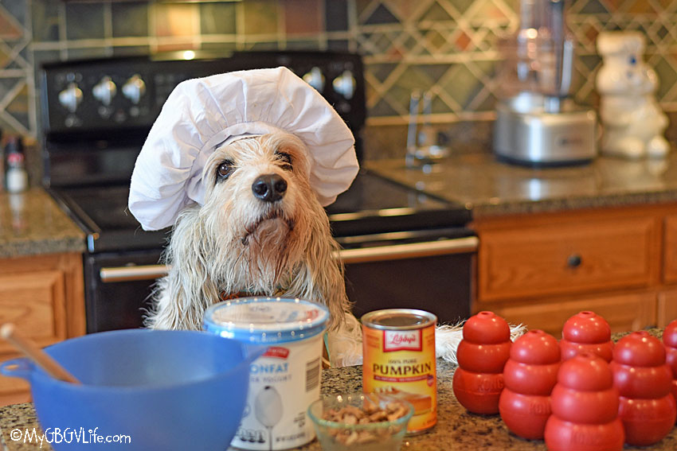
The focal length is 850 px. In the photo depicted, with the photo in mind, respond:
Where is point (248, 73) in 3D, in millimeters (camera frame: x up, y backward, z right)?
(205, -1147, -121)

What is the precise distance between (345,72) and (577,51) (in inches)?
35.4

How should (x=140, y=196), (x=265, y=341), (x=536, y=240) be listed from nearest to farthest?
(x=265, y=341) < (x=140, y=196) < (x=536, y=240)

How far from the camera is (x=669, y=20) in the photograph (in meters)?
2.94

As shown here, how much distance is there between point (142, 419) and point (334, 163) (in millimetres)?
646

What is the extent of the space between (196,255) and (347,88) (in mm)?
1276

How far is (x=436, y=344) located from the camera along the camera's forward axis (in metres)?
1.16

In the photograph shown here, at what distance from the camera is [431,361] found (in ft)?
2.81

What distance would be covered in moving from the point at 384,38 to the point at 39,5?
102cm

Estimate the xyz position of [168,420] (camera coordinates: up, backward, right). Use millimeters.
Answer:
(-165, -722, -144)

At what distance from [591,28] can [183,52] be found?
1385mm

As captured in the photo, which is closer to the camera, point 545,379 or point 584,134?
point 545,379

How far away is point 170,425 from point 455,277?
4.53 feet

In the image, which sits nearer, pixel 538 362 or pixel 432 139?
pixel 538 362

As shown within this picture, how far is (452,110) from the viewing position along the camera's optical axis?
2789 mm

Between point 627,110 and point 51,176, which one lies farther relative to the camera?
point 627,110

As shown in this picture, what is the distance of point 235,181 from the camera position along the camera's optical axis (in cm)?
122

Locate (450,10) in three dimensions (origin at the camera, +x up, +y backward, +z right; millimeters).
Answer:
(686, -2721, 357)

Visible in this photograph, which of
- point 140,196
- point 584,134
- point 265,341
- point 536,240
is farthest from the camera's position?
point 584,134

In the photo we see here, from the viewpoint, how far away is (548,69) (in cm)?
261

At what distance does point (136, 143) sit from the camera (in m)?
2.35

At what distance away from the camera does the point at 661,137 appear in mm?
2971

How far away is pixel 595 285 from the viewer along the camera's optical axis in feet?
7.30
